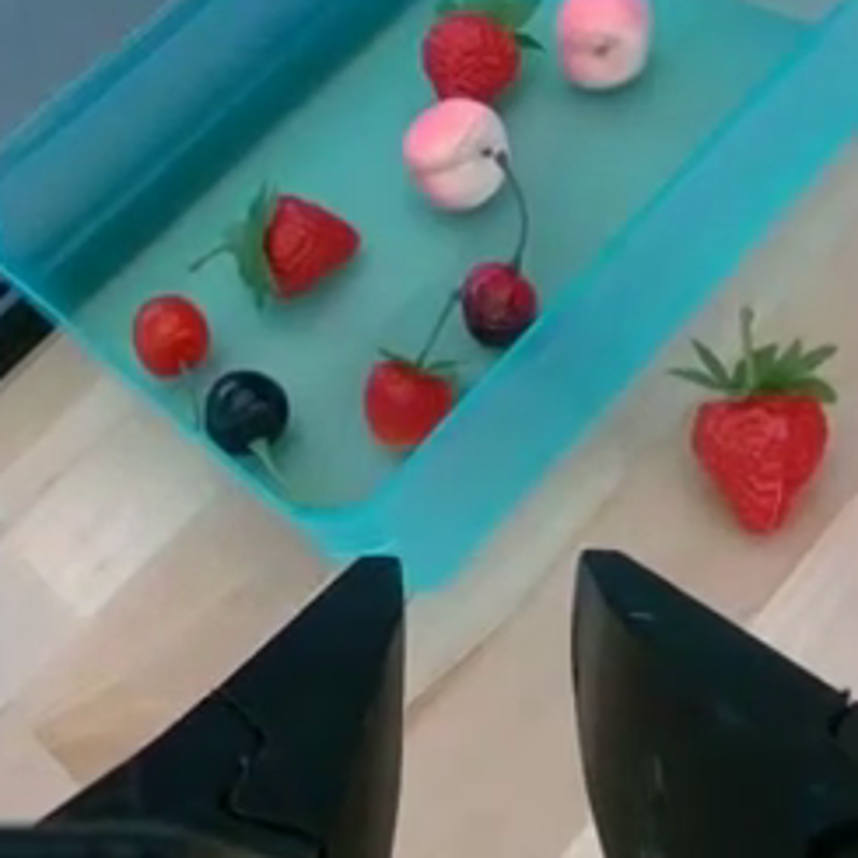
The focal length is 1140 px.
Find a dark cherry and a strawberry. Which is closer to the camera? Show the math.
Dark cherry: at (250, 407), depth ≈ 32.9 cm
Strawberry: at (474, 40), depth ≈ 37.5 cm
Depths: 32.9 < 37.5
Closer: dark cherry
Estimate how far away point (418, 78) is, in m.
0.41
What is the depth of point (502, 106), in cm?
38.9
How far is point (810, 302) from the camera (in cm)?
31.7
